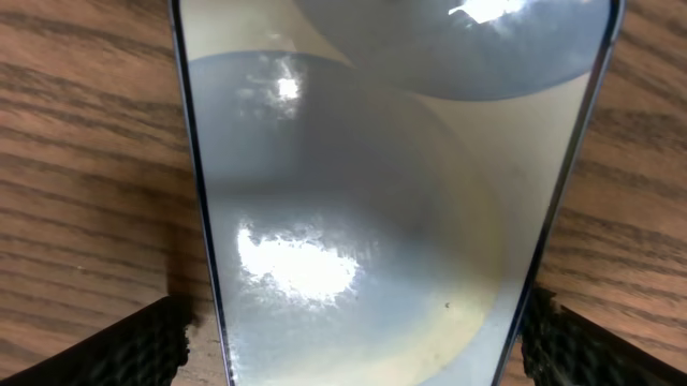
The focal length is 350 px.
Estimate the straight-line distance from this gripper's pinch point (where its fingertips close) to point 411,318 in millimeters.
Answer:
19

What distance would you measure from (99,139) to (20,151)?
0.019 metres

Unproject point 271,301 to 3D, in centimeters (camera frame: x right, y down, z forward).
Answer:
(-2.0, 2.9, 9.4)

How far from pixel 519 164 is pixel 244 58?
63 mm

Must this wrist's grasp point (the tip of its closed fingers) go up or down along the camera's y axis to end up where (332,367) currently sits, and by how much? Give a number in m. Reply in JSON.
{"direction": "down", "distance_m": 0.018}

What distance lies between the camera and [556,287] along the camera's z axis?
0.306ft

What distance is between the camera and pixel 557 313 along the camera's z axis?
0.294 feet

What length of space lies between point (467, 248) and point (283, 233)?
0.149 ft

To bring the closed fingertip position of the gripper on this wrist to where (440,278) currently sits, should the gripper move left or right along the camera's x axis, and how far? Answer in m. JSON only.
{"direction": "right", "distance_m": 0.026}

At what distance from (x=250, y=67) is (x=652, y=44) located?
0.079 m

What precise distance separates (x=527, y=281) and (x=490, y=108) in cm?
4.9

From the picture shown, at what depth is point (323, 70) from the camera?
2.73 inches

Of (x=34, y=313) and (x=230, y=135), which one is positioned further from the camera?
(x=34, y=313)

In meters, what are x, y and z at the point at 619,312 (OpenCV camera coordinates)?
(0.077, 0.033, 0.097)

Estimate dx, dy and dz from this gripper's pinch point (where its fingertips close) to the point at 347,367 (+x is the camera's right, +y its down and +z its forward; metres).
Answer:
(0.002, 0.018, 0.009)

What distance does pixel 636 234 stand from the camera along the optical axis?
86 millimetres

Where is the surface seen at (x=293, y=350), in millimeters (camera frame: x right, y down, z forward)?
(-15, 46, 101)

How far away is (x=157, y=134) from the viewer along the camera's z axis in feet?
0.249

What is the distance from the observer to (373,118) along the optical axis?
0.073m

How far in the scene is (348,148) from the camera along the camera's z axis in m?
0.076

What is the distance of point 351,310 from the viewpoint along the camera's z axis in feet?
0.310

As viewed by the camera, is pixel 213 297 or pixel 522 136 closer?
pixel 522 136

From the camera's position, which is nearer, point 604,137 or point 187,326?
point 604,137

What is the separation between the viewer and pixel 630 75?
70mm

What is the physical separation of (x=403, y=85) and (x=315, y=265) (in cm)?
4.8
